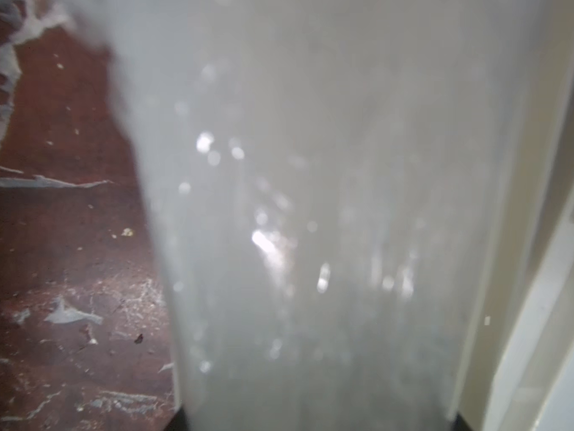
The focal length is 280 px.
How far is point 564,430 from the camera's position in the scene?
0.121 metres

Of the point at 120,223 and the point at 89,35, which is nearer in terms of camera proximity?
the point at 89,35

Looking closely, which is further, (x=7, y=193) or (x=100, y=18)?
(x=7, y=193)

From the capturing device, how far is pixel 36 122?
0.126 meters

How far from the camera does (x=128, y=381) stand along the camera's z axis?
0.161 meters

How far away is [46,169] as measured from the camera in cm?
13.1

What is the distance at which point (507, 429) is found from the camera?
0.132 m

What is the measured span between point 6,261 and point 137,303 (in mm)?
59

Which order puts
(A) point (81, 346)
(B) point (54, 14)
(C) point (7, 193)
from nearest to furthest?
(B) point (54, 14), (C) point (7, 193), (A) point (81, 346)

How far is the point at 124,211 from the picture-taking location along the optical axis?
0.443 feet

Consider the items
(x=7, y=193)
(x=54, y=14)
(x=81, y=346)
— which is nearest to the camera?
(x=54, y=14)

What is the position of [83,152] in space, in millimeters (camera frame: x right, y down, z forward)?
(-84, -25, 128)

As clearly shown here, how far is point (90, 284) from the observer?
146 mm

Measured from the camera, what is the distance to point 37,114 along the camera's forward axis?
4.92 inches

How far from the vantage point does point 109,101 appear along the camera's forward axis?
0.122 meters

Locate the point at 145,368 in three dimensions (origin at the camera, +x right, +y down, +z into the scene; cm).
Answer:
(-7.2, 7.4, 15.9)

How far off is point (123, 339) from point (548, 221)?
0.680ft

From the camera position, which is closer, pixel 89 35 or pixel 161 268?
pixel 89 35

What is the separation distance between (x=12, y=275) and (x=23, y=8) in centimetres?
10.6

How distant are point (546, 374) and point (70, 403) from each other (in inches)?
9.36

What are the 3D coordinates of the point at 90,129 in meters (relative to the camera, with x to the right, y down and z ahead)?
(-0.080, -0.033, 0.126)

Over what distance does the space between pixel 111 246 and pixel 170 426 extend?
0.091 m

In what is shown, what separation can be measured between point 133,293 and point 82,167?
0.190ft
